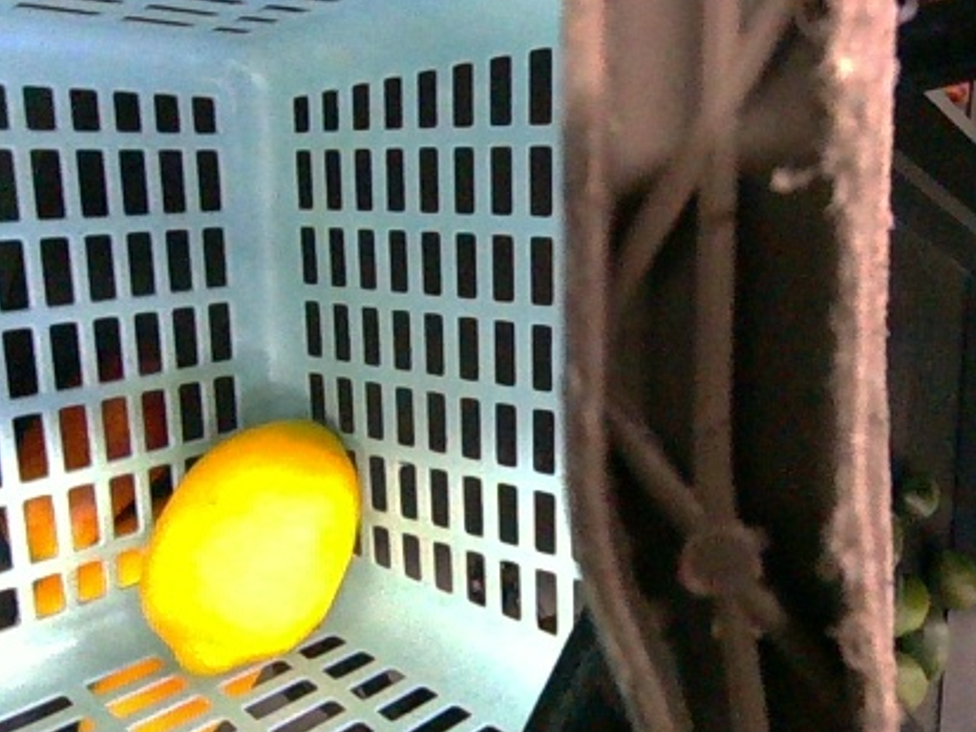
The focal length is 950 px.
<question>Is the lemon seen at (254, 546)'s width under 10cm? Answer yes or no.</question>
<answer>Yes</answer>
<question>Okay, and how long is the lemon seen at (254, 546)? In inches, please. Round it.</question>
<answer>3in</answer>
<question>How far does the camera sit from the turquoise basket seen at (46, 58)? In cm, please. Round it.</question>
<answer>28cm</answer>
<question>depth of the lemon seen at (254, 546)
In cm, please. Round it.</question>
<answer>29cm</answer>
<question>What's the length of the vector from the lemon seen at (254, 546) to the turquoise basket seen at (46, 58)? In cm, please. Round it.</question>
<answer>16cm</answer>
